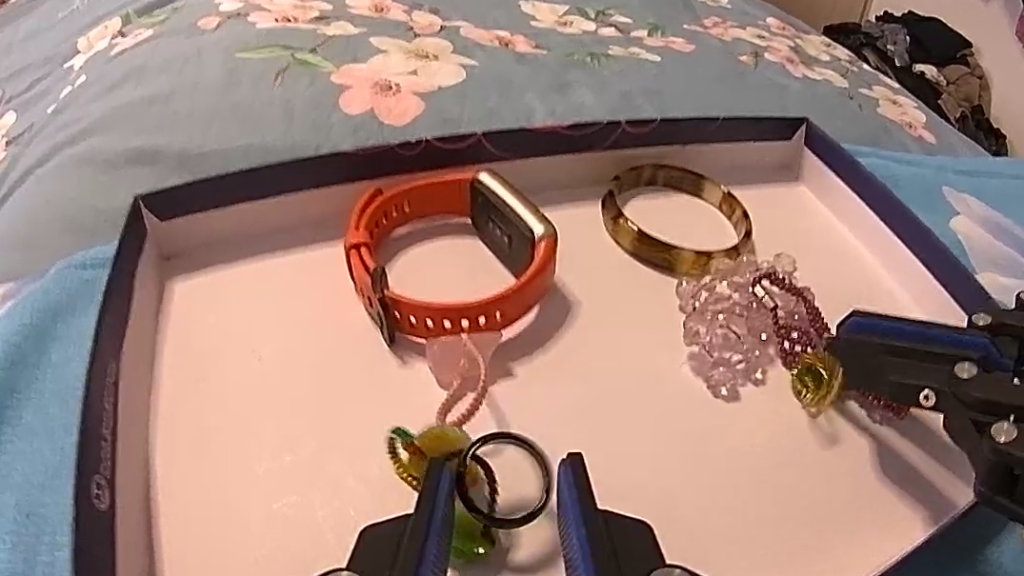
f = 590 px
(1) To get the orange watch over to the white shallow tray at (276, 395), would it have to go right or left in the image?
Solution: left
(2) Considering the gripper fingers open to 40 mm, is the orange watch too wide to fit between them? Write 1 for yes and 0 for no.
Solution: 1
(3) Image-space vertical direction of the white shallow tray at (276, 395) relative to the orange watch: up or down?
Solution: down
